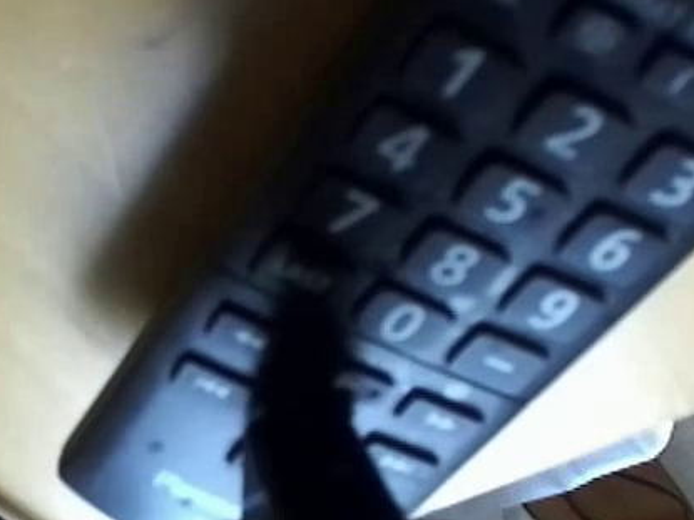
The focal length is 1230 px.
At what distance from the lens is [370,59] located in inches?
5.56

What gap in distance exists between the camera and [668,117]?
5.78 inches

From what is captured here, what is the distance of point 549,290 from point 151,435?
0.186 ft

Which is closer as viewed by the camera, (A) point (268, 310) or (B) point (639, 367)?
(A) point (268, 310)

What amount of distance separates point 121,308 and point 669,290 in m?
0.08

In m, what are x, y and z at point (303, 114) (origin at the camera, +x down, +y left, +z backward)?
(-0.017, 0.005, -0.148)

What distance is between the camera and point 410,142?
14.5cm

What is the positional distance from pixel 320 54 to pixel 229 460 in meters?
0.06

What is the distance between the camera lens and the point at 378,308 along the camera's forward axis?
159mm

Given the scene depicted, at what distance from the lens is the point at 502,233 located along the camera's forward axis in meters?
0.15

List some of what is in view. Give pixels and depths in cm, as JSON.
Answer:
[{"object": "remote", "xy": [510, 198], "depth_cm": 15.1}]

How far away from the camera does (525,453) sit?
0.21 m

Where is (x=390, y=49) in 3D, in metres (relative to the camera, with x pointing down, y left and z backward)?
(-0.023, -0.004, -0.140)

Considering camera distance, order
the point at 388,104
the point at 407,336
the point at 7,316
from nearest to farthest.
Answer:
the point at 388,104 < the point at 407,336 < the point at 7,316

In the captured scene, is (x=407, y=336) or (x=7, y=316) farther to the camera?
(x=7, y=316)

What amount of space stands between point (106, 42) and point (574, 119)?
0.06 meters

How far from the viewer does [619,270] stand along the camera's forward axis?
15.8 centimetres

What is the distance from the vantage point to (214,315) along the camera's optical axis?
0.16 metres
